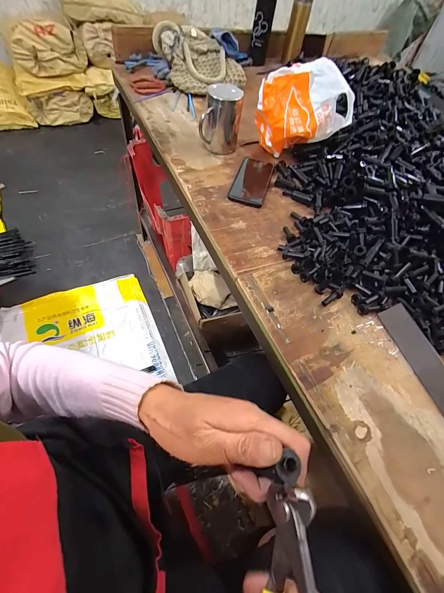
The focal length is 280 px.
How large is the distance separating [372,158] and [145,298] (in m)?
0.987

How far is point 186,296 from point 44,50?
5.536ft

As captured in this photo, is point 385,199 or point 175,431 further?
point 385,199

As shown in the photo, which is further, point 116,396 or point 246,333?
point 246,333

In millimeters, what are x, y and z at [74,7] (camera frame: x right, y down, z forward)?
(-804, -1571, 1531)

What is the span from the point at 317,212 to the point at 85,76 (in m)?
1.881

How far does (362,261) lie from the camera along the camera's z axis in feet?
1.585

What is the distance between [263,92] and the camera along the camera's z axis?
1.864 ft

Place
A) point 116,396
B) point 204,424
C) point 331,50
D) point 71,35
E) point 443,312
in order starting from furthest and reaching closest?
point 71,35, point 331,50, point 443,312, point 116,396, point 204,424

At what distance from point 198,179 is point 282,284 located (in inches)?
12.00

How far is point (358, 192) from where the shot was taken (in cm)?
56.6

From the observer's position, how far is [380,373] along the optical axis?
1.341ft

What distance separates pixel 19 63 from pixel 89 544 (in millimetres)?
2255

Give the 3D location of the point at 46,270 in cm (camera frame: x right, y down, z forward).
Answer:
(-79.3, -11.5, 127.0)

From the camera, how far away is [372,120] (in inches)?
27.76

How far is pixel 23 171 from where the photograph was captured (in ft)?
5.113

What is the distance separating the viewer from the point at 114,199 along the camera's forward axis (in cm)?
155.0

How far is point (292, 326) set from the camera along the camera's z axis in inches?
17.10

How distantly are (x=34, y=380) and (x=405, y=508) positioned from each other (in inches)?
17.16

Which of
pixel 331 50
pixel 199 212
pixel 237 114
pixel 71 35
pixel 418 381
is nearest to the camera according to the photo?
pixel 418 381

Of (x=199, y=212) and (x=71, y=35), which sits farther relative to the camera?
(x=71, y=35)

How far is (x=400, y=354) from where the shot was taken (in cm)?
42.6

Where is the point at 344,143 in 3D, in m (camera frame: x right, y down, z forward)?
(0.290, -0.362, 0.667)
